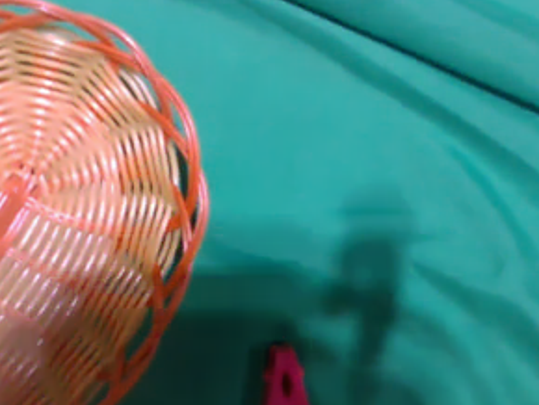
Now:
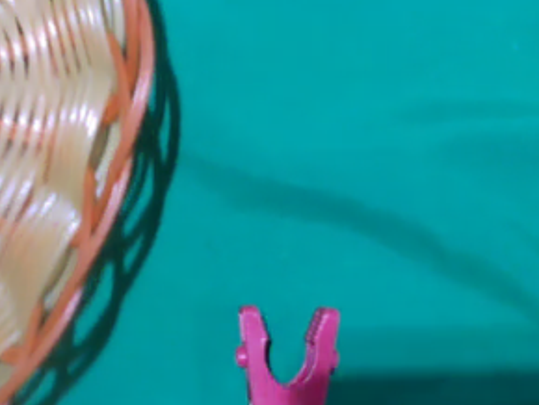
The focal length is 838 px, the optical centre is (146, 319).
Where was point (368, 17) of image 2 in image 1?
[313, 161]
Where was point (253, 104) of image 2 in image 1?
[242, 211]
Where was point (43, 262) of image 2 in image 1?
[122, 320]
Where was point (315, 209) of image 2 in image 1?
[278, 276]
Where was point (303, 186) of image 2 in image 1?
[271, 262]
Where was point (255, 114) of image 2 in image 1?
[243, 217]
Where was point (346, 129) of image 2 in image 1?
[298, 228]
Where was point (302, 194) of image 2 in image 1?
[270, 267]
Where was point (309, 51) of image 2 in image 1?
[277, 179]
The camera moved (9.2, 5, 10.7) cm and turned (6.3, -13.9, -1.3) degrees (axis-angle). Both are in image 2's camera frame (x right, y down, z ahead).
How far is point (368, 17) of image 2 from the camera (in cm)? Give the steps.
Match in image 1: (313, 161)
Lens distortion: small
Corrected for the turn = (313, 161) rotated by (-6.3, 13.9, 1.3) degrees = (538, 253)
Disparity in y = 253 - 17 = 236 px
Pixels from centre = 253 - 319 = -66 px
Depth = (focal length · move down - pixels from centre · move ahead) / disparity = (838 · 5 - (-66) · 10.7) / 236 = (4190 - (-706.2)) / 236 = 4896.2 / 236 = 20.7 cm
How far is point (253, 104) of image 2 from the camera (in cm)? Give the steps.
Match in image 1: (242, 211)
Lens distortion: small
Corrected for the turn = (242, 211) rotated by (-6.3, 13.9, 1.3) degrees = (458, 305)
Disparity in x = 458 - 253 = 205 px
Pixels from centre = 458 - 146 = 312 px
Depth = (focal length · move right - pixels from centre · move ahead) / disparity = (838 · 9.2 - 312 · 10.7) / 205 = (7709.6 - 3338.4) / 205 = 4371.2 / 205 = 21.3 cm
